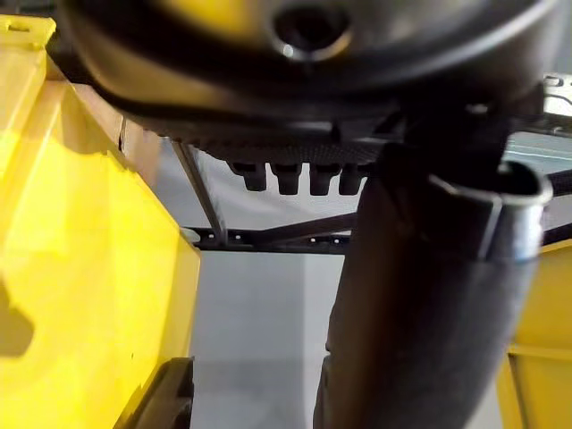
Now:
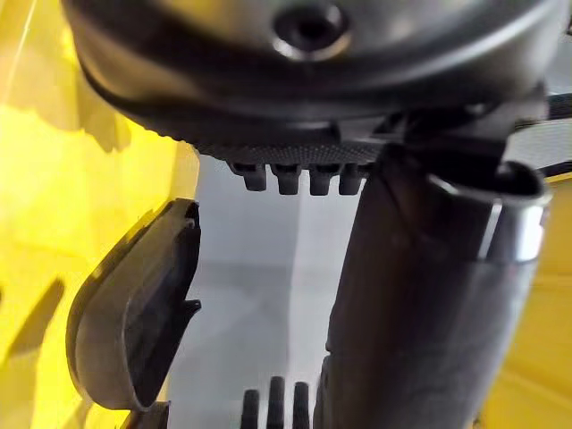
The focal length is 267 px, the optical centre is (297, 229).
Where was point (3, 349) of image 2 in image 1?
out of view
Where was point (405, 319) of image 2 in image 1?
on the gripper
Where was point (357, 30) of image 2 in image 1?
on the gripper
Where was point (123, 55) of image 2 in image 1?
on the gripper
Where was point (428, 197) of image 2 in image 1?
on the gripper
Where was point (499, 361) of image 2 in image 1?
on the gripper
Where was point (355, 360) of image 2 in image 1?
on the gripper
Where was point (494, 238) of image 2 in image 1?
on the gripper
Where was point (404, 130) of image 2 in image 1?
on the gripper
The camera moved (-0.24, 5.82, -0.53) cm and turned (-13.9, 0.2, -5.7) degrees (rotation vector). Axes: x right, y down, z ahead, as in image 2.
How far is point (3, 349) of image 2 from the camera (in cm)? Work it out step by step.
In image 1: out of view, so can't triangulate
Estimated depth ≈ 13.3 cm
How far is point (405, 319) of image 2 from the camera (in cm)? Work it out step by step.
In image 1: it moves with the camera, so can't triangulate
Estimated depth ≈ 5.5 cm
